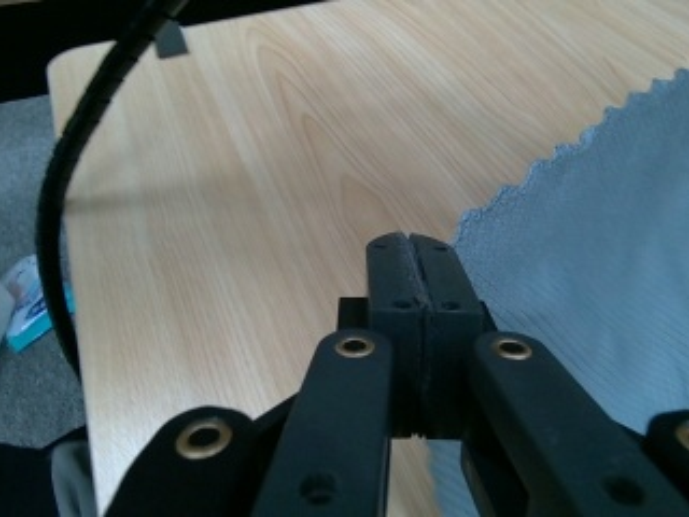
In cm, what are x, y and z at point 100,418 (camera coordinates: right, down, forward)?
(-9.0, 6.0, 17.7)

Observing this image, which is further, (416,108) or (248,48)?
(248,48)

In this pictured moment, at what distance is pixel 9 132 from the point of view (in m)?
1.167

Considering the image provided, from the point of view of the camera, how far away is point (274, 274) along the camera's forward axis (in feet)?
0.707

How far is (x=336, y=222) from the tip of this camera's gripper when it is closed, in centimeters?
12.7

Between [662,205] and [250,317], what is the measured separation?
0.207 metres

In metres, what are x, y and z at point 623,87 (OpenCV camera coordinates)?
(0.192, -0.118, 0.310)

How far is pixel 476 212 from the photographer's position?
0.225 m

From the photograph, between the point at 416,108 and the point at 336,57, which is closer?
the point at 416,108

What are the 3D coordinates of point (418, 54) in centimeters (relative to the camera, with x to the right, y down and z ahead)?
(5.4, -14.6, 33.1)

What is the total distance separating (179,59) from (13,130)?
1.105 m

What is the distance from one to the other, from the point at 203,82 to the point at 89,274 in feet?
0.505

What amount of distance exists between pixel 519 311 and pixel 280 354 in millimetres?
103

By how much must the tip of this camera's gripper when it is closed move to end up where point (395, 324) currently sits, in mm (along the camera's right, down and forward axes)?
(-6, 5, -32)

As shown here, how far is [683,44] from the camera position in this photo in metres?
0.345

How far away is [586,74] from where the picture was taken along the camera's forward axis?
0.318 meters

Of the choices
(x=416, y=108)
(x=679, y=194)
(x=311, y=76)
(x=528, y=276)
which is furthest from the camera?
(x=311, y=76)

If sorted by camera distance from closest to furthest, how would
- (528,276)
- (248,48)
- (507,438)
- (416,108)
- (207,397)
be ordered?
1. (507,438)
2. (207,397)
3. (528,276)
4. (416,108)
5. (248,48)

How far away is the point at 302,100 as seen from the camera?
0.975 ft

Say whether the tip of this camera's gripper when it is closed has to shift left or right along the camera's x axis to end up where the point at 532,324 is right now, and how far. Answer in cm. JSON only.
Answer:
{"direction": "right", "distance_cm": 6.6}

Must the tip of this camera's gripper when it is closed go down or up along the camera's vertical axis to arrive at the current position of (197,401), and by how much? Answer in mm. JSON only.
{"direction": "down", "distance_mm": 48}

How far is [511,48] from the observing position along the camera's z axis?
33.8cm

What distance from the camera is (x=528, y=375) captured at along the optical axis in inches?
2.56

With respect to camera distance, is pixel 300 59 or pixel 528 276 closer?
pixel 528 276

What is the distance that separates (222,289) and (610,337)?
0.169 m

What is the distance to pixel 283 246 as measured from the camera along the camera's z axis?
8.87 inches

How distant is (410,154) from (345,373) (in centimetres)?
21.7
